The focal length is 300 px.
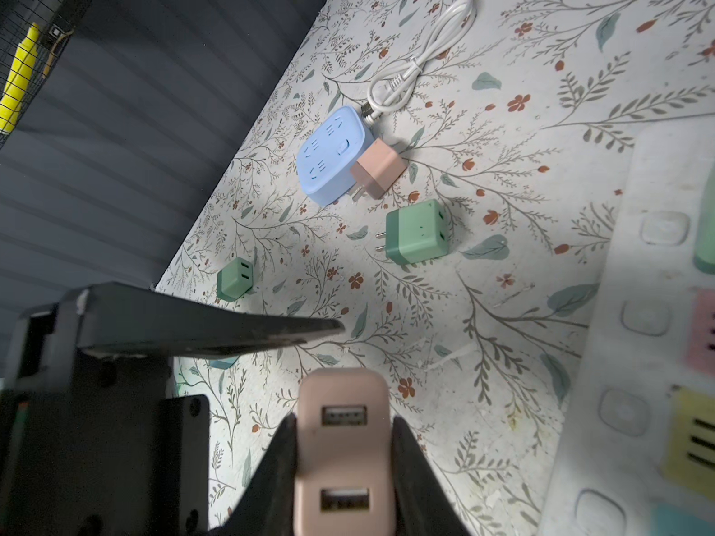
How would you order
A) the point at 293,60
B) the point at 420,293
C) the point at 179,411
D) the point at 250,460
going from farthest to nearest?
the point at 293,60, the point at 250,460, the point at 420,293, the point at 179,411

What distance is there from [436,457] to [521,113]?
25.4 centimetres

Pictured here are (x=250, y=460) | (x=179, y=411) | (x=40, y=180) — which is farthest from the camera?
(x=40, y=180)

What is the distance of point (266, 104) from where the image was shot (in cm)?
59.9

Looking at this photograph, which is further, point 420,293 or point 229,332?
point 420,293

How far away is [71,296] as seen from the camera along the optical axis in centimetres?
9.4

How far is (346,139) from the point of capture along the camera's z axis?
1.110 feet

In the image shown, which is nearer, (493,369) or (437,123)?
(493,369)

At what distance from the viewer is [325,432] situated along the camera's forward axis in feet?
0.265

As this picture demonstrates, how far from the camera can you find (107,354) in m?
0.094

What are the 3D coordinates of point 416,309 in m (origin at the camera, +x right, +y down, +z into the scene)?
(0.047, 0.031, 0.249)

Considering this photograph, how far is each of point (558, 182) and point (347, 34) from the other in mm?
440

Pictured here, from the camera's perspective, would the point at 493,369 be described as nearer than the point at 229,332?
No

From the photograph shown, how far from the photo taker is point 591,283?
0.612 feet

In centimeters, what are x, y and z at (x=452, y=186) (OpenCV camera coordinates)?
(8.3, -6.7, 26.9)

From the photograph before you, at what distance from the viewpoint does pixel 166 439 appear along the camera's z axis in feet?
0.398

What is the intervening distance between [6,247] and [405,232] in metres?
0.666

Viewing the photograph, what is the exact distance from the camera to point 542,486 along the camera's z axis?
16.9 centimetres

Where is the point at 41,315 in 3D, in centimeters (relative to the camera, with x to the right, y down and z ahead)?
(-10.3, 1.5, 9.5)

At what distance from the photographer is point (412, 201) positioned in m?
0.290

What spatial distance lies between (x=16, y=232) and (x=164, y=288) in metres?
0.234

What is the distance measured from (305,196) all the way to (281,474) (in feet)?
1.189

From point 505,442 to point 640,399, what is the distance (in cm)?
7.4
